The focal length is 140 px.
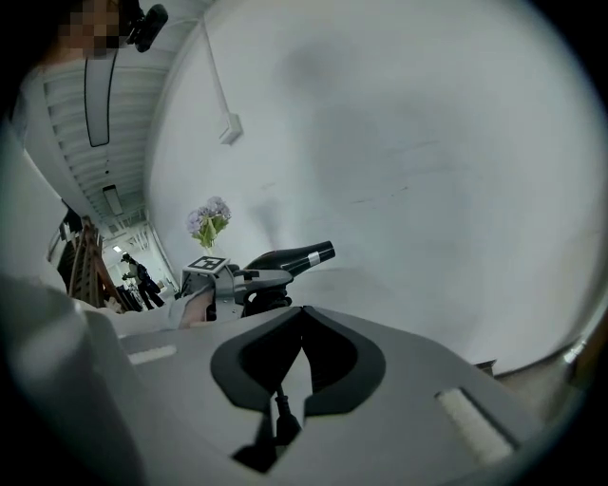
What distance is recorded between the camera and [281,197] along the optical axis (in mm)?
440

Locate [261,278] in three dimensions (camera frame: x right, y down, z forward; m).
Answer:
(-0.072, 0.065, 0.231)

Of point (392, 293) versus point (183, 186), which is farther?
point (183, 186)

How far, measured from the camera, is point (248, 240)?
605mm

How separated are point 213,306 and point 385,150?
44.5cm

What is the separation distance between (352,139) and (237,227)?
0.557m

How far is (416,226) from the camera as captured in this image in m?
0.292

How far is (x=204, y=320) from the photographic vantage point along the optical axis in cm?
16.1

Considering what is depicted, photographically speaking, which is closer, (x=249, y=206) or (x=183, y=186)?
(x=249, y=206)

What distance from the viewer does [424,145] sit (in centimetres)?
22.0

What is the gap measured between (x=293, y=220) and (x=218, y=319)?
34.8 cm

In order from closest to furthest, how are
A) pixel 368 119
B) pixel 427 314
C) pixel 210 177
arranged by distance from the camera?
pixel 368 119 < pixel 427 314 < pixel 210 177

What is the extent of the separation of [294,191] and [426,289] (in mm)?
483

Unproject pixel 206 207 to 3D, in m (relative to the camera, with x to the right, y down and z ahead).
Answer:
(-0.253, -0.085, 0.323)

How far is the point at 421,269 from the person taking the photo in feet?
1.047

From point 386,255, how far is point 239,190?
551 mm

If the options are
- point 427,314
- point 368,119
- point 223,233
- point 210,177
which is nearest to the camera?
point 368,119

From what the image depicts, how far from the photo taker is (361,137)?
0.275 m

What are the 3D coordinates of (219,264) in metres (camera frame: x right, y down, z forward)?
(-0.147, 0.042, 0.225)

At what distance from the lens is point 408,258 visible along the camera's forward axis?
1.078 feet

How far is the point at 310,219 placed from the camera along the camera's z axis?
424 mm

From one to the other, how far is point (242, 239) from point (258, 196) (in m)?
0.238
